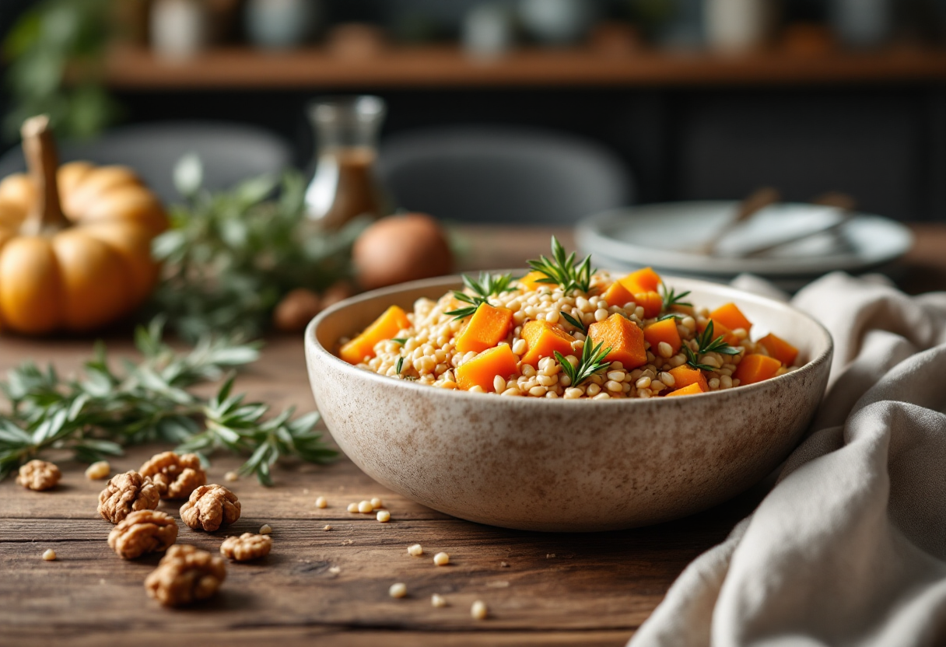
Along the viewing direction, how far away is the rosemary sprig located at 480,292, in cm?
64.7 centimeters
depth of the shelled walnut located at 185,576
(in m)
0.555 meters
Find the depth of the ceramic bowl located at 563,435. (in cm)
56.0 centimeters
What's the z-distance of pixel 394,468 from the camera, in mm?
593 millimeters
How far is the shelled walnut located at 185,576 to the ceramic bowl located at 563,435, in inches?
6.3 inches
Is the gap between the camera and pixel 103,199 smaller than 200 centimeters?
Yes
